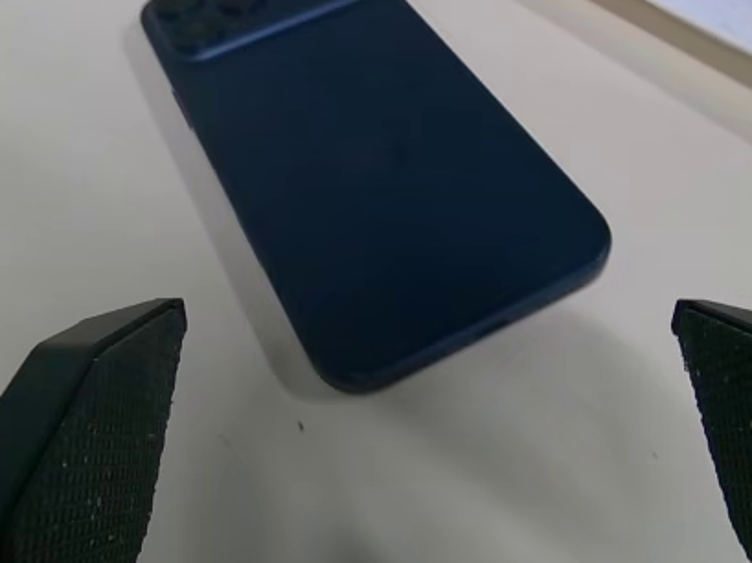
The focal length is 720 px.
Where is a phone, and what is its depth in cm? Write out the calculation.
Location: (366, 166)
Edge pixels: (234, 209), (479, 82)
Size in pixels = sqrt((479 - 234)^2 + (209 - 82)^2) = 276 px
Actual size: about 7.2 cm
Depth = focal length * actual size / size in pixels = 720 * 7.2 / 276 = 18.8 cm
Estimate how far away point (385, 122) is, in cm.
18.5
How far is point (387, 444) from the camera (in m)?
0.144
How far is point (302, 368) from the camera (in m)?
0.154
